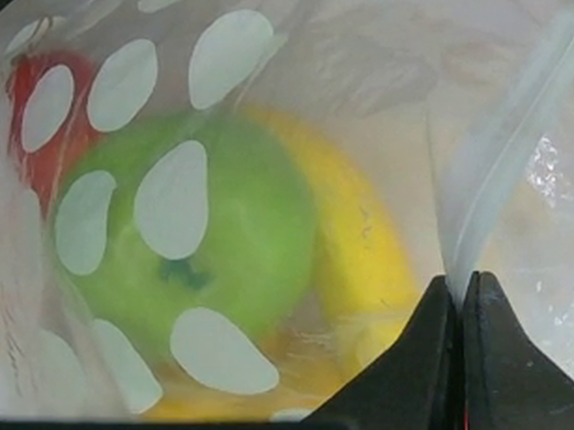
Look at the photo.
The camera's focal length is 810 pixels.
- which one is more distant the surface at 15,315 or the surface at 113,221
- The surface at 15,315
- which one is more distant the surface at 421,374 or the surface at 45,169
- The surface at 45,169
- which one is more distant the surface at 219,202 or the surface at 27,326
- The surface at 27,326
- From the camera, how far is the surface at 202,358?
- 24.5 cm
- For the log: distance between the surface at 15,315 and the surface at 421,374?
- 26.5 cm
